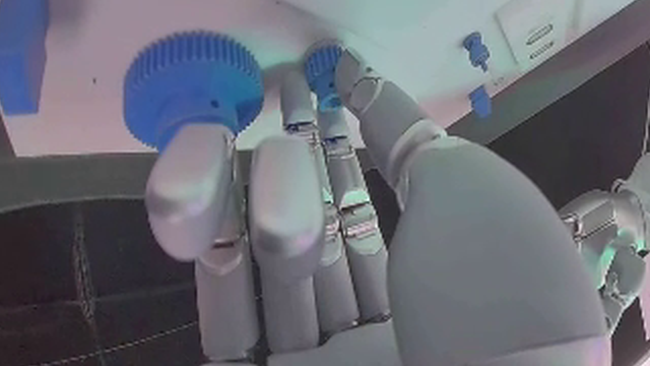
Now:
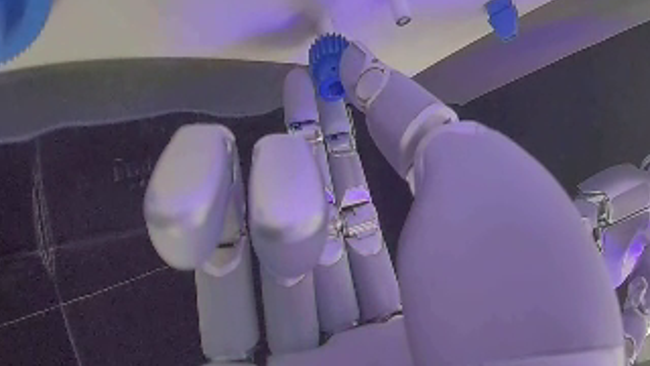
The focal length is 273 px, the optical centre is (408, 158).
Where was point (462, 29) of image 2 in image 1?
[449, 114]
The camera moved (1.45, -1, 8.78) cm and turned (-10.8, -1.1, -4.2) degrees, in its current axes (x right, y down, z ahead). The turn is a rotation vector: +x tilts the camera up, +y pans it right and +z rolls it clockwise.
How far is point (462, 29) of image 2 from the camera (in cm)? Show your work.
In image 1: (449, 114)
Lens distortion: too large to triangulate
Depth ≈ 22.2 cm
